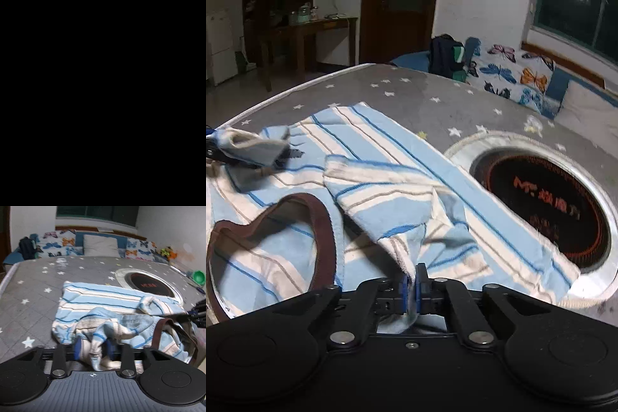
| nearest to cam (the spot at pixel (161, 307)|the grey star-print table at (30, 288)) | The spot at pixel (161, 307) |
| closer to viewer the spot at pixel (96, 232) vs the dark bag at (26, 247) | The dark bag at (26, 247) |
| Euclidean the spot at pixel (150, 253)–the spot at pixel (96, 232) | 109.8 cm |
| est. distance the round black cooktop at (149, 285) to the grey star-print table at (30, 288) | 45.9 cm |
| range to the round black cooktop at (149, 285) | 48.2 cm |
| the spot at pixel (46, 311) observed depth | 25.7 cm |
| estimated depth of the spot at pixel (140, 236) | 237.8 cm |
